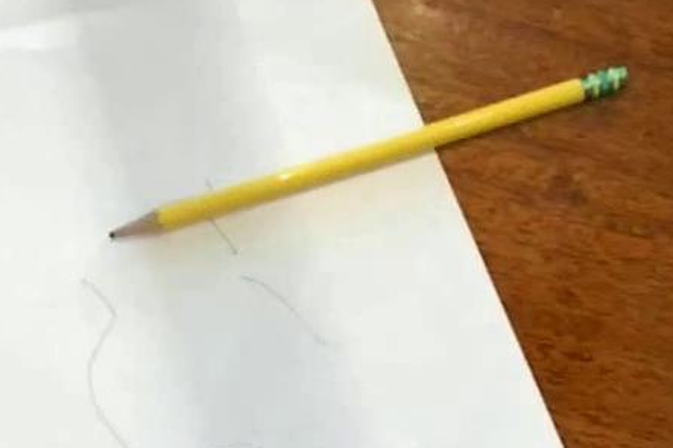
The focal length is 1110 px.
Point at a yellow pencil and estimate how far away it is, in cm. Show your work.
Position in the image: (369, 157)
Edge pixels: (111, 236), (628, 76)
Size in pixels = √((628 − 111)² + (236 − 76)²) = 541 px
Real size ≈ 17.4 cm
Distance = focal length × real size / size in pixels = 1110 × 17.4 / 541 = 35.7 cm
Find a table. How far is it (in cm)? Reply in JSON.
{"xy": [655, 309], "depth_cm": 36.6}
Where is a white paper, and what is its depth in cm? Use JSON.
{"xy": [184, 337], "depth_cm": 36.8}
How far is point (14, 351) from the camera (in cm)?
36.9
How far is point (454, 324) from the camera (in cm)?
36.7
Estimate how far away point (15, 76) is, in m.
0.361
